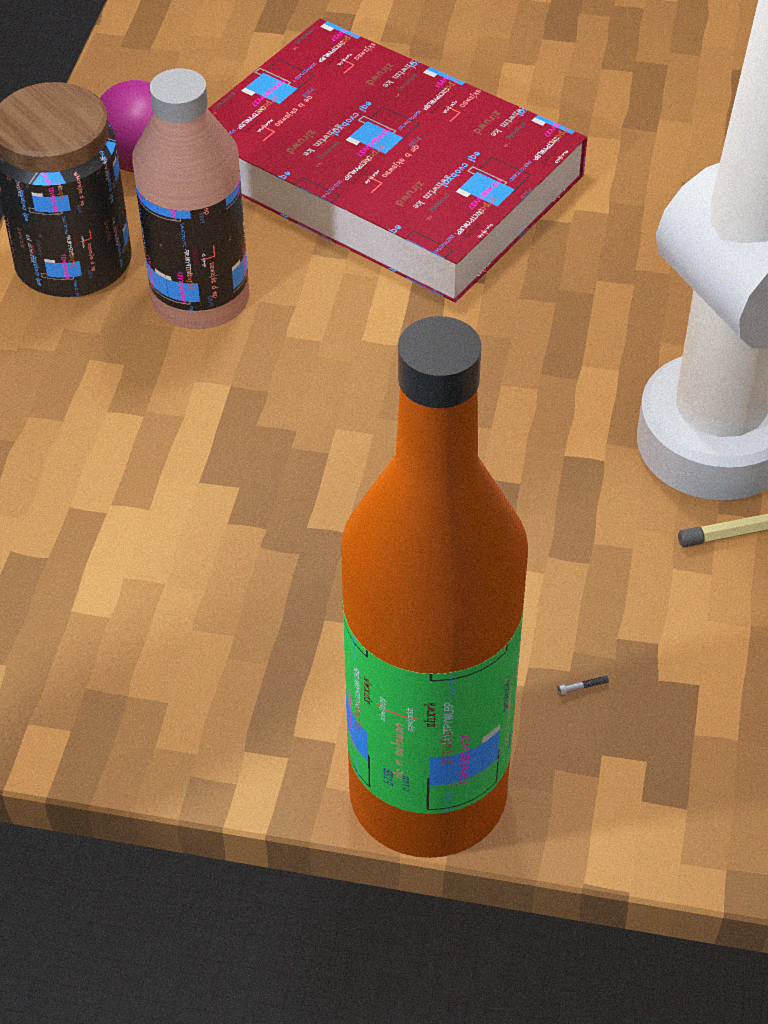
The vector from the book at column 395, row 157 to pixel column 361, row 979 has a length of 793 mm.
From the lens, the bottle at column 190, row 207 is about 1043 mm away.
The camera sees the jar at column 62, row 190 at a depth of 1062 mm.
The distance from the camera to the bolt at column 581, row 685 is 946 mm.
